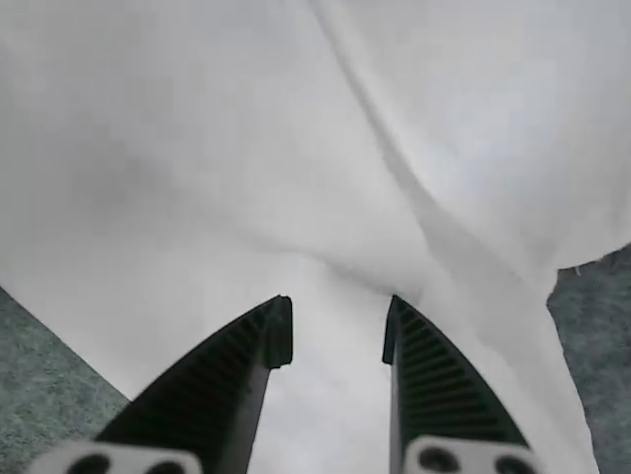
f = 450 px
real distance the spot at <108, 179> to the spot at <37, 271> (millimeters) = 47
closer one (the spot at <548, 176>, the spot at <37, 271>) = spot at <548, 176>
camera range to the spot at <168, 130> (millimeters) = 143
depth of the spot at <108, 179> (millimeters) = 151
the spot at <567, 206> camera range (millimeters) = 145
